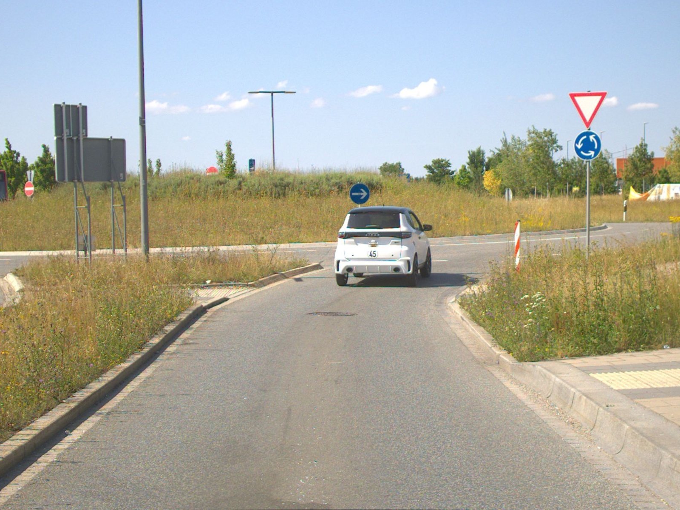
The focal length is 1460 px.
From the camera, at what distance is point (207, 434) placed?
10481mm

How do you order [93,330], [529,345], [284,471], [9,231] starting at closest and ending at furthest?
[284,471] < [93,330] < [529,345] < [9,231]

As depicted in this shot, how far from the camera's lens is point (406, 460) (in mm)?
9470

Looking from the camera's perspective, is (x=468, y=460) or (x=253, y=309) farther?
(x=253, y=309)

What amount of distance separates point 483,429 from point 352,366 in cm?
458

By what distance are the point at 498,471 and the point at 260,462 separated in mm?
1528

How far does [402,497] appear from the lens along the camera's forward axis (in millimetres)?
8102

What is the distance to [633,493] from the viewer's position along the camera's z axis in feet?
27.2

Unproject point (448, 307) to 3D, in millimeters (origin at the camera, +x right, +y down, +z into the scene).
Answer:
(1686, 812, 22650)

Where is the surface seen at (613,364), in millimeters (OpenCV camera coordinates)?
(2527, 1006, 13443)

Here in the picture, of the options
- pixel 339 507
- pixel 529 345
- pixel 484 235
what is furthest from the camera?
pixel 484 235

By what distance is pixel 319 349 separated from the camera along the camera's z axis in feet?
55.3

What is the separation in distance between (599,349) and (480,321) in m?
4.71

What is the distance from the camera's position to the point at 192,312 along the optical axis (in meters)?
19.4

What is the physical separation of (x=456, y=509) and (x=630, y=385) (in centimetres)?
439

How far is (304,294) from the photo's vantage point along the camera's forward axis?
25.3 meters

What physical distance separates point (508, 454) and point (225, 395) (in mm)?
3780

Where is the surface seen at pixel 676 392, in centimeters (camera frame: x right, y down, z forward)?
(257, 105, 1113)

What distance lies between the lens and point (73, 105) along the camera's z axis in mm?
28846

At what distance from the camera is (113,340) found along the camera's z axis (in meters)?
15.0

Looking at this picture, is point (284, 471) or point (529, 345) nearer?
point (284, 471)

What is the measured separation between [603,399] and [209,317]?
34.9 ft

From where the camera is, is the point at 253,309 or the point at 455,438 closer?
the point at 455,438
